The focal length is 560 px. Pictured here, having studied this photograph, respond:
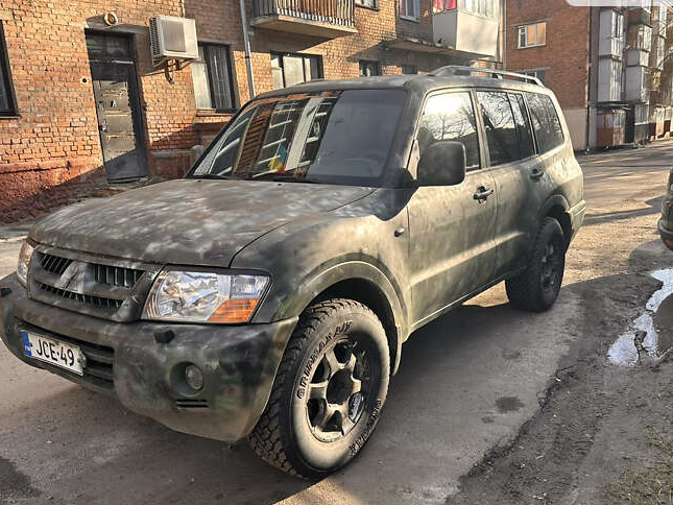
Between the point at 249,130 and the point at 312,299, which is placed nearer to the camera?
the point at 312,299

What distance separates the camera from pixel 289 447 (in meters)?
2.42

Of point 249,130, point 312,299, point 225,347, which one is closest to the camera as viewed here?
point 225,347

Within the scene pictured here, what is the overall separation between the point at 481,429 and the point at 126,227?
2.13 metres

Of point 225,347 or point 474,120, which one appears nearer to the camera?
point 225,347

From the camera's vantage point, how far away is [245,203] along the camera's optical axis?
2.84m

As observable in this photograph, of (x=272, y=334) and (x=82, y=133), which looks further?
(x=82, y=133)

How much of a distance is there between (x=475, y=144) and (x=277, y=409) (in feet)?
7.85

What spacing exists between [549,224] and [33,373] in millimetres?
4116

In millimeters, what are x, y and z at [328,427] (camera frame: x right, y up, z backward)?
(-40, -849, -2719)

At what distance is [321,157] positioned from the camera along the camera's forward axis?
3310 mm

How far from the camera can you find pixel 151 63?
12.0m

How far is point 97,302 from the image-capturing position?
248cm

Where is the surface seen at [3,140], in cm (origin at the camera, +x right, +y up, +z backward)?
(-578, 195, -991)

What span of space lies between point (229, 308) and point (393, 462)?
1.23 meters

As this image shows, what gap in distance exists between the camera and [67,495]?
258cm

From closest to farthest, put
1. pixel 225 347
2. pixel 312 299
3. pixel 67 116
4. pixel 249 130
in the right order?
1. pixel 225 347
2. pixel 312 299
3. pixel 249 130
4. pixel 67 116

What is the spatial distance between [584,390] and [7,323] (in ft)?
10.8

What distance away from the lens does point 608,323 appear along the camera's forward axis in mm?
4647

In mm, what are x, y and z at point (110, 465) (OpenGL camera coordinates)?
(-1127, -1063, -2803)

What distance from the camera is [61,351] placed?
8.31 ft

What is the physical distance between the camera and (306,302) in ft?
7.85

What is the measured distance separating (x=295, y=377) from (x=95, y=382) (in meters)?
0.87
